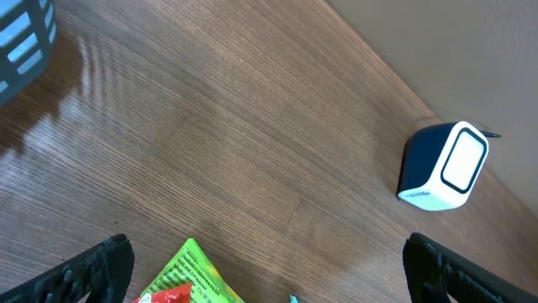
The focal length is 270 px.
How far does the TCP still need to travel forward to reach the level of the green packet at (189, 268)? Answer: ~9 centimetres.
the move, not forward, that aims the claw at the green packet at (189, 268)? Answer: Left 7 centimetres and down 12 centimetres.
